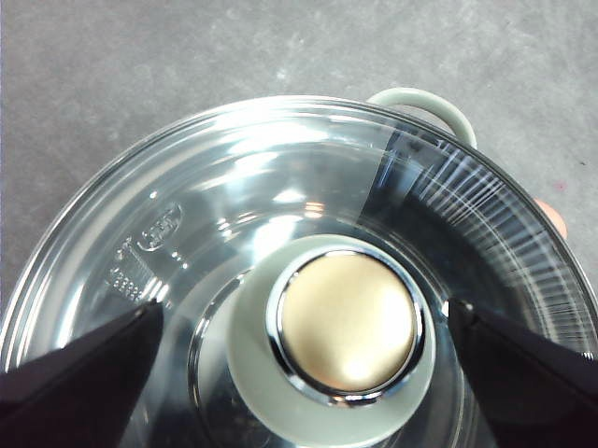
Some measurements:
The knob seen at [341, 322] is located 1.3 cm from the end effector's fingertips.
